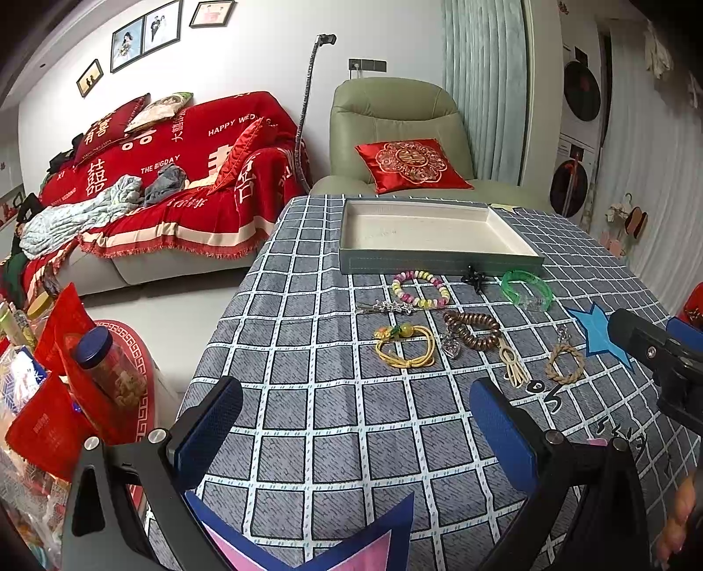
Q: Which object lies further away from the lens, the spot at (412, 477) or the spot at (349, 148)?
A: the spot at (349, 148)
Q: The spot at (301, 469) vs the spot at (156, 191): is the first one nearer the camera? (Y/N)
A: Y
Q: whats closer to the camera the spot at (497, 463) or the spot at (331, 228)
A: the spot at (497, 463)
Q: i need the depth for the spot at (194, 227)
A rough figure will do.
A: ~94 cm
